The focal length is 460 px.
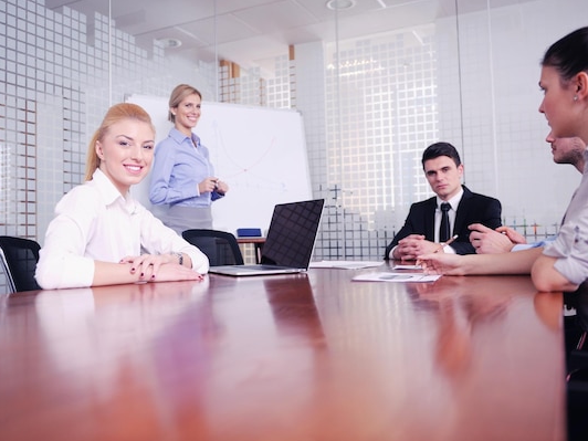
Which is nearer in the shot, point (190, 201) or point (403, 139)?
point (190, 201)

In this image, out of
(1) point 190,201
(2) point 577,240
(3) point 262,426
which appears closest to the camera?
(3) point 262,426

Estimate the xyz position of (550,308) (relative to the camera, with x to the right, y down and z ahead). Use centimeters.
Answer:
(41, 14, 73)

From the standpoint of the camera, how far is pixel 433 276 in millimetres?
1274

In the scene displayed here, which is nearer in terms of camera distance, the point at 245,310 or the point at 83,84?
the point at 245,310

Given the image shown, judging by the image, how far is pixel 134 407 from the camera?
31 cm

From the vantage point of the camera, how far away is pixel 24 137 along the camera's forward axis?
3.38 meters

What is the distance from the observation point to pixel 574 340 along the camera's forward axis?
1231 millimetres

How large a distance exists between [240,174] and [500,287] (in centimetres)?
320

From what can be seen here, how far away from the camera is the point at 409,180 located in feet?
15.2

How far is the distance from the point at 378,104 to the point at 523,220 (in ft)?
5.91

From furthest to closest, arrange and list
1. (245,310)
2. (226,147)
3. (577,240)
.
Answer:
(226,147), (577,240), (245,310)

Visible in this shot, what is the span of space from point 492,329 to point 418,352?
0.52ft

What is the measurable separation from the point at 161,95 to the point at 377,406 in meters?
4.40

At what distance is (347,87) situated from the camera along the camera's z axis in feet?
16.0

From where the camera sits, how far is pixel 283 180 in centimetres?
417

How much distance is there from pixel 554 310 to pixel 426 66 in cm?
424

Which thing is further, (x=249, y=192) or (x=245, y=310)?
(x=249, y=192)

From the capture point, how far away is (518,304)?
0.77 m

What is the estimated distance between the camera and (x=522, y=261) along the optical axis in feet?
4.14

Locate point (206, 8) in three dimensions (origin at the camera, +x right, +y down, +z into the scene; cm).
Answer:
(-86, -207, 451)

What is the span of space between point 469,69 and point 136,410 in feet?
15.6

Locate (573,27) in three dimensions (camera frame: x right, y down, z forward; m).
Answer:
(2.49, -1.73, 4.10)
